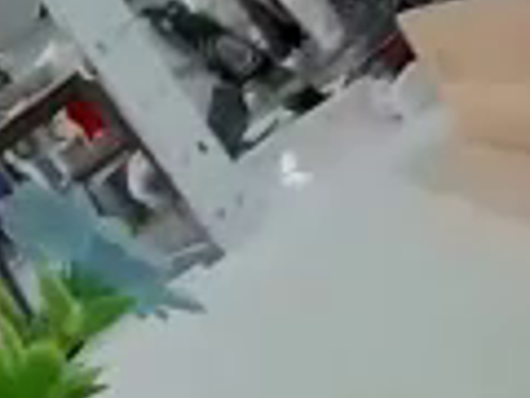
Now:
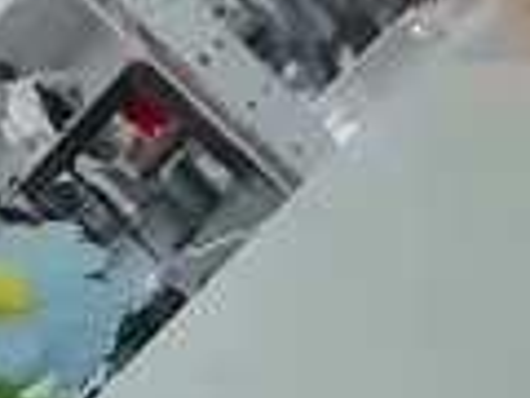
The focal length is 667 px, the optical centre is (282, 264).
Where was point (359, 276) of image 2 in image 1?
out of view
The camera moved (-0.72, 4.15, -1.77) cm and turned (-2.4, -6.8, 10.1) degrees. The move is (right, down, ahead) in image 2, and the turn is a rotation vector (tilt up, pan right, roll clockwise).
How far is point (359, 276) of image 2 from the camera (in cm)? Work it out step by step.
Same point in image 1: out of view, so can't triangulate
Estimated depth ≈ 30.9 cm
